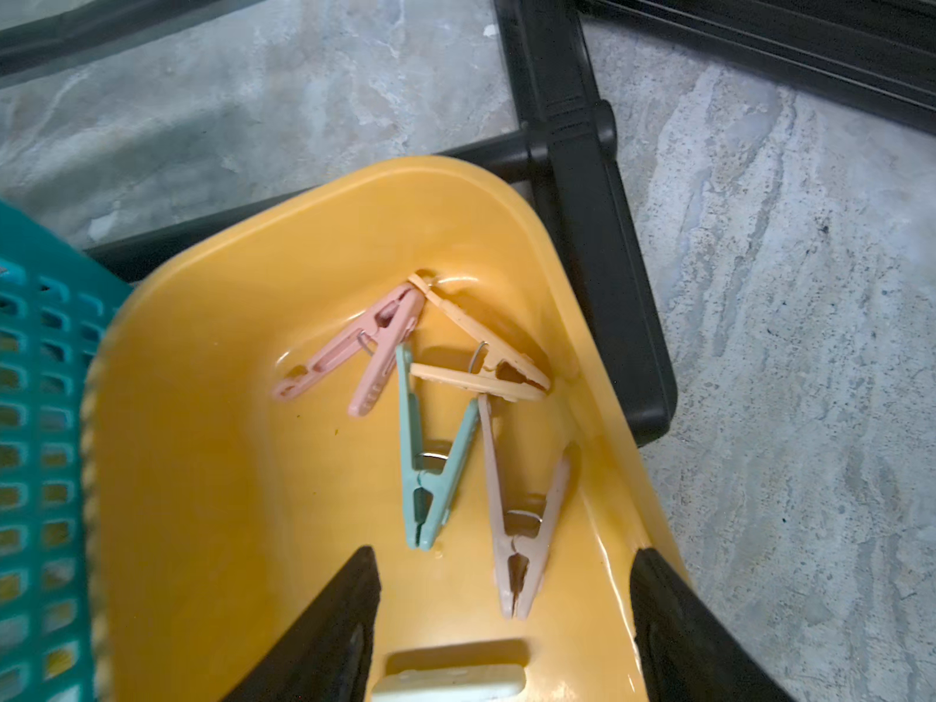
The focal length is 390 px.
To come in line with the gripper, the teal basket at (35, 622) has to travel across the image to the right.
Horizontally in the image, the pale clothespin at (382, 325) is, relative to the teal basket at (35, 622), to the right.
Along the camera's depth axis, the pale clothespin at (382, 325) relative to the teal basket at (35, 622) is farther.
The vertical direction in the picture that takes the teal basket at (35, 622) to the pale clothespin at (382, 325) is up.
